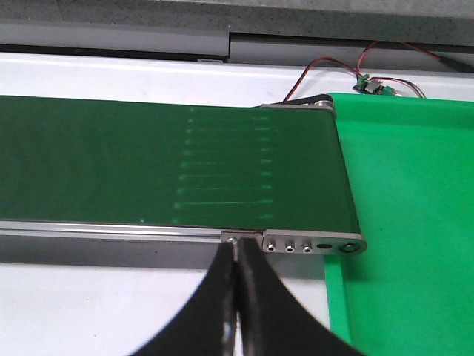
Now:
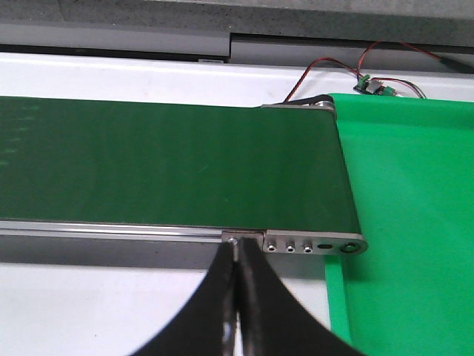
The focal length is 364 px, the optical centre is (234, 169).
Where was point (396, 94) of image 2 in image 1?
[396, 94]
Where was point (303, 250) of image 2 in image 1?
[302, 250]
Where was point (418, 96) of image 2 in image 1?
[417, 96]
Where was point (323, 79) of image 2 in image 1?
[322, 79]
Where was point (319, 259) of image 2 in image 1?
[319, 259]
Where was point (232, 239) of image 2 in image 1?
[231, 239]
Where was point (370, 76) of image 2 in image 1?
[370, 75]
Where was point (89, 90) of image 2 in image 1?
[88, 90]
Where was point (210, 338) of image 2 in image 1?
on the gripper
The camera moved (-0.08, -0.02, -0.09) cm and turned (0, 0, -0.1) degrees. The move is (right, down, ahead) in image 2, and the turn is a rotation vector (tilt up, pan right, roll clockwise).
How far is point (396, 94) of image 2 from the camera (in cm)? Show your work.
Same point in image 1: (396, 94)
Lens distortion: small
Corrected for the turn = (396, 94) rotated by (0, 0, 0.1) degrees = (396, 94)
Parallax in x = 396 − 396 = 0 px, too small to triangulate
Depth by eye ≈ 50.5 cm
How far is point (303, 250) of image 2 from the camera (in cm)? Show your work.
Same point in image 1: (302, 250)
Lens distortion: small
Corrected for the turn = (302, 250) rotated by (0, 0, 0.1) degrees = (302, 250)
Parallax in x = 302 − 303 = -1 px, too small to triangulate
Depth by eye ≈ 28.9 cm
